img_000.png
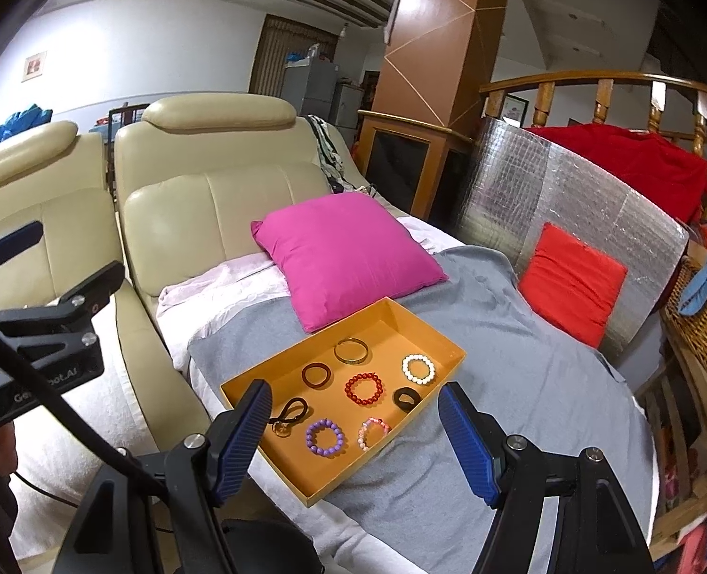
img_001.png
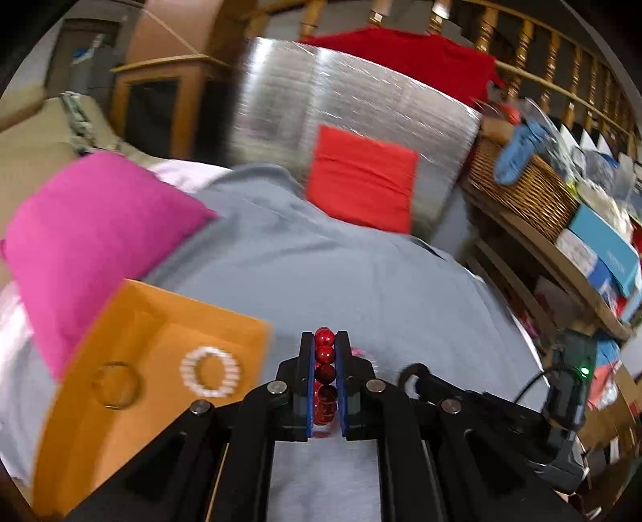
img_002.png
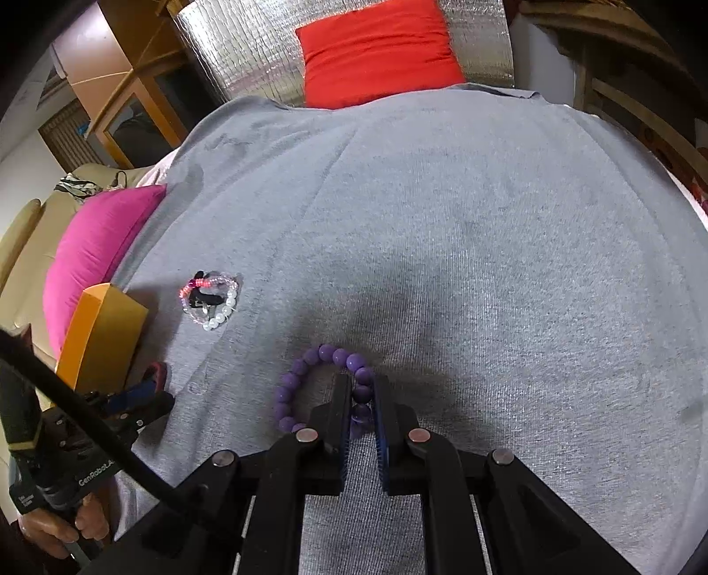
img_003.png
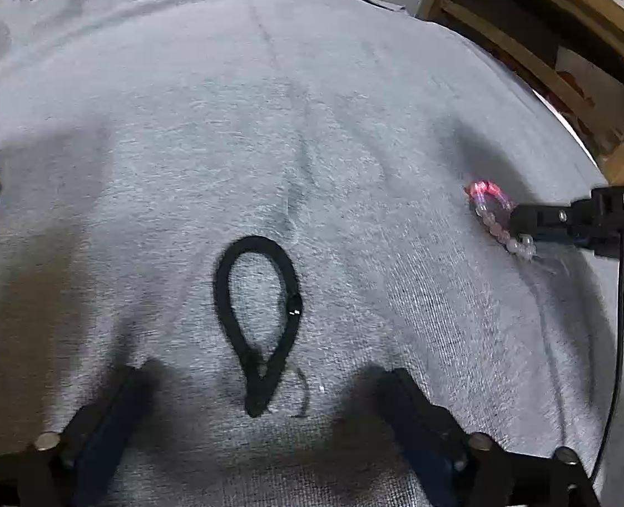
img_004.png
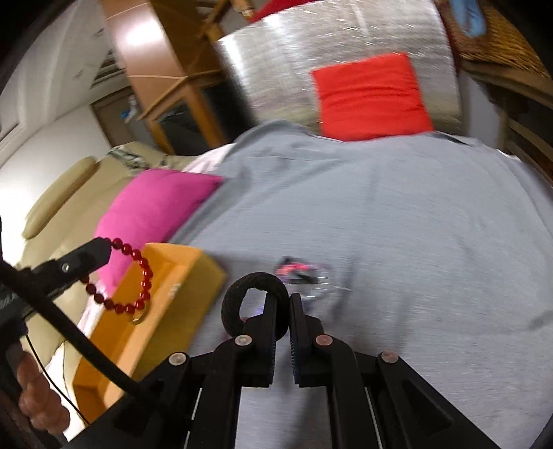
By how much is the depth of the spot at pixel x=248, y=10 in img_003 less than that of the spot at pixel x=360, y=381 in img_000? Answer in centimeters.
14.1 cm
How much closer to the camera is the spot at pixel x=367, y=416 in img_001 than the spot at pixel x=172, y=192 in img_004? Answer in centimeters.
38.5 cm
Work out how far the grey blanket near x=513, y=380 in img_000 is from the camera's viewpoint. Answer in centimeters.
52.5 cm
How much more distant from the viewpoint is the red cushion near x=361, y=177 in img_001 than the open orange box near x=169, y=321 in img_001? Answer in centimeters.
54.1 cm
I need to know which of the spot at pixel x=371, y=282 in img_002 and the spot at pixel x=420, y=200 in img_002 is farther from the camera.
the spot at pixel x=420, y=200 in img_002
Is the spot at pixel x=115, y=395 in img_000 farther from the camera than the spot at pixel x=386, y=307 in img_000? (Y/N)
N
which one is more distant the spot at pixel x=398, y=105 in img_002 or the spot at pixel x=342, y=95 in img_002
the spot at pixel x=342, y=95 in img_002
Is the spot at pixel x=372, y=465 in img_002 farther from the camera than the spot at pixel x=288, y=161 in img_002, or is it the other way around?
the spot at pixel x=288, y=161 in img_002
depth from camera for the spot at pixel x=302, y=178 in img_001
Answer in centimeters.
99.3 cm
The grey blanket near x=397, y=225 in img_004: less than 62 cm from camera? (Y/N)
Y
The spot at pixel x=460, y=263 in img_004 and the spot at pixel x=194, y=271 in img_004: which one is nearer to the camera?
the spot at pixel x=460, y=263 in img_004
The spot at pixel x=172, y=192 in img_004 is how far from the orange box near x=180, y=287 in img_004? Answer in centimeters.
31.1 cm
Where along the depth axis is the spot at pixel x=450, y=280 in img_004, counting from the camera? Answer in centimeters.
17.2 cm
